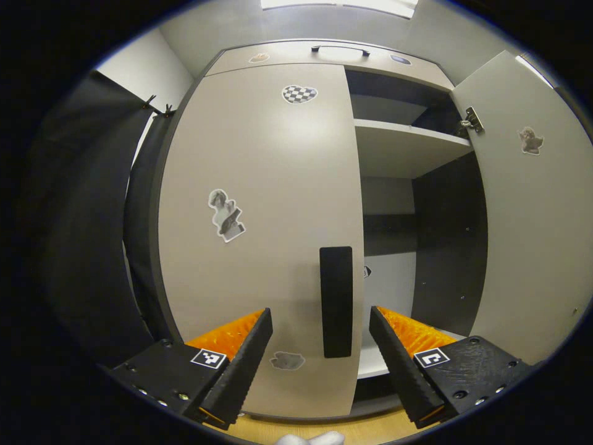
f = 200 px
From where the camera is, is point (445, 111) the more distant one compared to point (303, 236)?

Yes.

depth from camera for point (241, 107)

Around 221 millimeters.

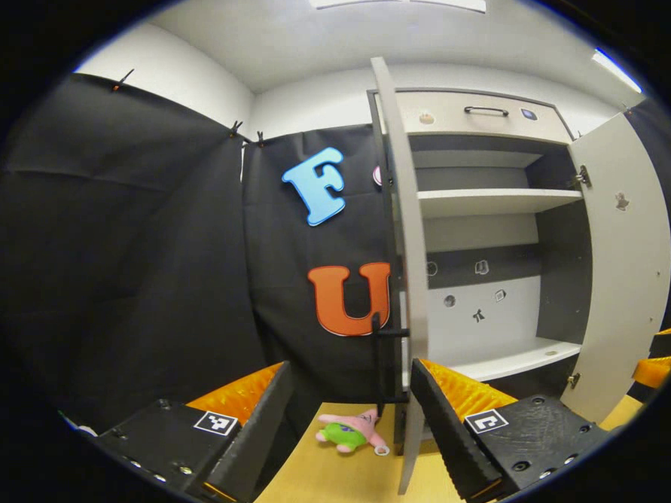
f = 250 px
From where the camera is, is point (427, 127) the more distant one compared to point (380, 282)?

No.

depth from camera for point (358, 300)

Around 839 millimeters.

